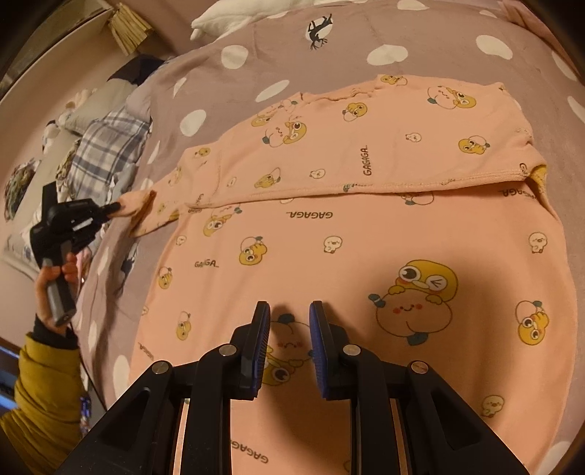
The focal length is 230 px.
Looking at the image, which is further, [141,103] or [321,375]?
[141,103]

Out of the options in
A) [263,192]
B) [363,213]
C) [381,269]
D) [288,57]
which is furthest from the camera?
[288,57]

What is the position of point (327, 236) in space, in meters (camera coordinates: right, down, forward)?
(0.022, -0.010, 0.141)

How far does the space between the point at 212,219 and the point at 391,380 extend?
19.7 centimetres

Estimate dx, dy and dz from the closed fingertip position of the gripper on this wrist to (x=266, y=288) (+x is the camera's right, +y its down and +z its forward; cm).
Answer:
(-1.7, -1.2, 1.5)

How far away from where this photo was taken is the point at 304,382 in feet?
0.348

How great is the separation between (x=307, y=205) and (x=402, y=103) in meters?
0.142

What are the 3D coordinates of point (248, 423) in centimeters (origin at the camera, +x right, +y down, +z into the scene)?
(-2.6, 10.4, 10.6)

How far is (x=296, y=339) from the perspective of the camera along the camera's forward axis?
0.394ft

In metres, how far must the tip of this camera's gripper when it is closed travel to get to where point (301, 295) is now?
0.012

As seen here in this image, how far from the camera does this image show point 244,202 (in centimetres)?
19.5

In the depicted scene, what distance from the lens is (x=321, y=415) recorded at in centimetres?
9.3

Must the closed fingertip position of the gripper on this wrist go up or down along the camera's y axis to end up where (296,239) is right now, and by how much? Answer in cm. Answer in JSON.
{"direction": "up", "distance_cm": 4.5}

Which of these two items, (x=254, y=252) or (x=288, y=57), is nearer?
(x=254, y=252)

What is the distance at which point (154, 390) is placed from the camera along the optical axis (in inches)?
2.01

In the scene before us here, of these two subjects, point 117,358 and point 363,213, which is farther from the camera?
point 117,358

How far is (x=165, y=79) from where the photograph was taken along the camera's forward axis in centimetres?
41.0

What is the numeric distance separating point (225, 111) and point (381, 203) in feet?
1.241

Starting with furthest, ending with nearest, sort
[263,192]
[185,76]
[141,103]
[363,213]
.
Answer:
[141,103] → [185,76] → [263,192] → [363,213]

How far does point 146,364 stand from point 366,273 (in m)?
0.216

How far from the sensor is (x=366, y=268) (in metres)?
0.119

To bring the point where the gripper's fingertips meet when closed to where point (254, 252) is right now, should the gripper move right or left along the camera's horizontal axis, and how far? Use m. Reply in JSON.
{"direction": "left", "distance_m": 0.028}

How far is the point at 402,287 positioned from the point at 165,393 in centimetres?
11.3

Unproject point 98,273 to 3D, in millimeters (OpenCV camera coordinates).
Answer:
(-450, 51, 378)

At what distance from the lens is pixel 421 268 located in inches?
4.09

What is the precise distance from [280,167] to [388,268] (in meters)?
0.132

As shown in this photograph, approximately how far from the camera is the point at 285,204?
6.69 inches
